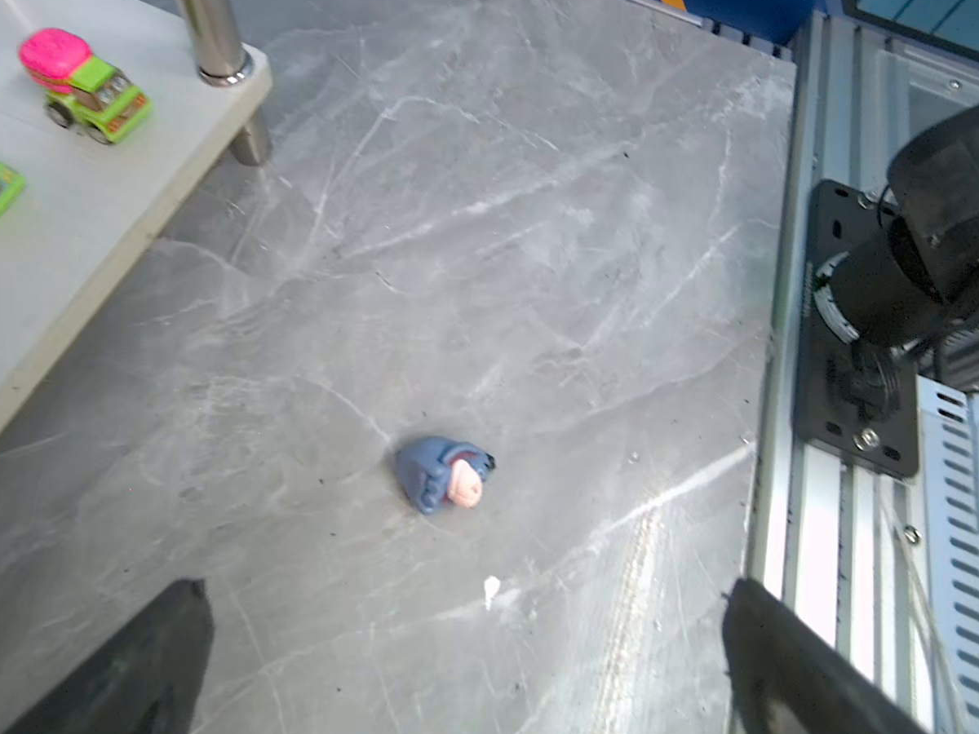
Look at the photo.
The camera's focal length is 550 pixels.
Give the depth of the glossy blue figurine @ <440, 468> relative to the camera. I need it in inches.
Around 10.4in

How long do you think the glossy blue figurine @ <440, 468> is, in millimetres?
Around 48mm

